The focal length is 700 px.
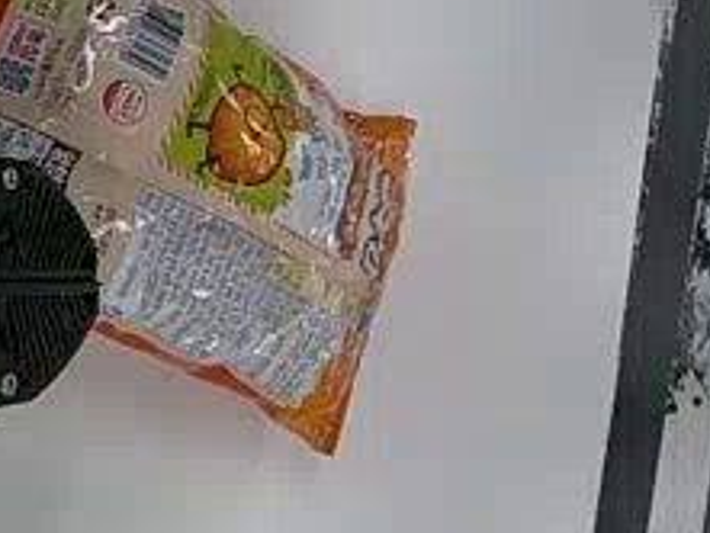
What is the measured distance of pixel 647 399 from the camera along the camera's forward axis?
2.177m

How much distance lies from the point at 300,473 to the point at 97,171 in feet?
0.659

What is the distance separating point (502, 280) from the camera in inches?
18.43

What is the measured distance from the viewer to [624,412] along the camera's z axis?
2093mm

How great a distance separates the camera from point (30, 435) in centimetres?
27.2

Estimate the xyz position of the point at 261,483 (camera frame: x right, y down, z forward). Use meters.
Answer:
(-0.047, 0.109, 0.347)

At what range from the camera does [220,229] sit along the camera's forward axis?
0.853ft

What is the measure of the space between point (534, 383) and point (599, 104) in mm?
216

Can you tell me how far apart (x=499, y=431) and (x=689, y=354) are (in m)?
2.134

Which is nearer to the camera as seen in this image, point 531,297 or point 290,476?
point 290,476

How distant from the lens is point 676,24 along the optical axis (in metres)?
2.212

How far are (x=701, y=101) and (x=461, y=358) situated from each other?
2.251 metres

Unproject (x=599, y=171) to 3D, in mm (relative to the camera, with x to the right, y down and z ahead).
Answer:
(183, -71, 539)

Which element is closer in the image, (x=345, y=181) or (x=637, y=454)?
(x=345, y=181)

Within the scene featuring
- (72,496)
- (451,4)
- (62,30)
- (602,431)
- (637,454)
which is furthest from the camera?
(637,454)

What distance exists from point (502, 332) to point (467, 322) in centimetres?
3.7

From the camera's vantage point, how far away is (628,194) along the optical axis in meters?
0.566

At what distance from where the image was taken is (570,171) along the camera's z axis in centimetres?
51.4

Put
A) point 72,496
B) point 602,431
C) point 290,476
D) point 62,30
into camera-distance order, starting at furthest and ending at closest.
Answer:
1. point 602,431
2. point 290,476
3. point 72,496
4. point 62,30

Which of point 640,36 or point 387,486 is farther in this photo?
point 640,36

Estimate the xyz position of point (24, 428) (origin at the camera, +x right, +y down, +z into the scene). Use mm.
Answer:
(-133, 65, 271)

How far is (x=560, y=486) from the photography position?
1.710 ft

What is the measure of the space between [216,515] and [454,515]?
6.93 inches
